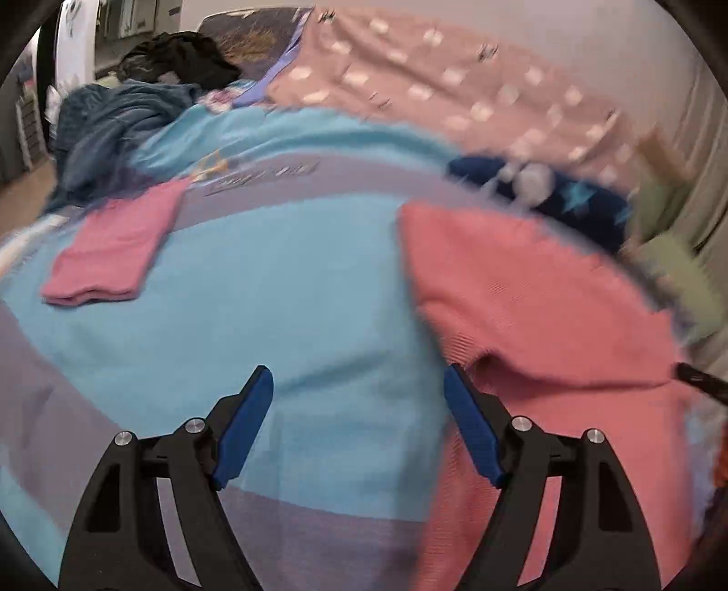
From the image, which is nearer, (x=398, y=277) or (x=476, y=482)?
(x=476, y=482)

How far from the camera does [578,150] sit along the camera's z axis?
67.0 cm

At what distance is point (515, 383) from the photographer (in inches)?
5.39

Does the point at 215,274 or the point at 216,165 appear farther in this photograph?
the point at 216,165

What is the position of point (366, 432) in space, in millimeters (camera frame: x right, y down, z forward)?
(3, 64, 121)

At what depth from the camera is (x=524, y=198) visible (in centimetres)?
37.7

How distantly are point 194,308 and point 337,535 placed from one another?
187mm

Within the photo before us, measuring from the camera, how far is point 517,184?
1.237 ft

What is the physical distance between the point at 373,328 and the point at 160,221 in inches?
13.64

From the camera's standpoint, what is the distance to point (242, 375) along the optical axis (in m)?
0.143

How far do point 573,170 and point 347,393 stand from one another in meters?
1.020

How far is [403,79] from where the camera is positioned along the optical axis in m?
0.674

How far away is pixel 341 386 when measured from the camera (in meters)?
0.138

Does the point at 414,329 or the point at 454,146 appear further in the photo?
the point at 454,146

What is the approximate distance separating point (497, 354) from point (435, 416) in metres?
0.046

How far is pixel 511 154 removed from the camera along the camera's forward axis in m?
0.590

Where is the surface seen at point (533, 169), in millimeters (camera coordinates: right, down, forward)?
(290, -214, 372)

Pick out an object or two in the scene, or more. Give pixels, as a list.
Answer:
- coral garment (537,291)
